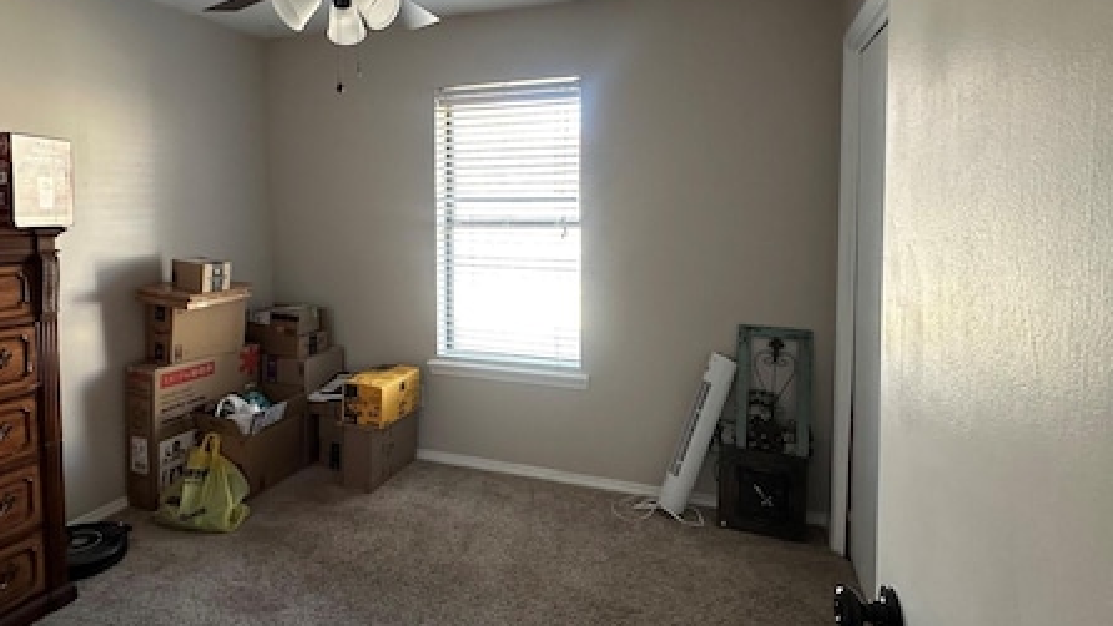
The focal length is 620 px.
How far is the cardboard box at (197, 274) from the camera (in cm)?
313.3
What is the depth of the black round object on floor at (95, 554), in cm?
259.4
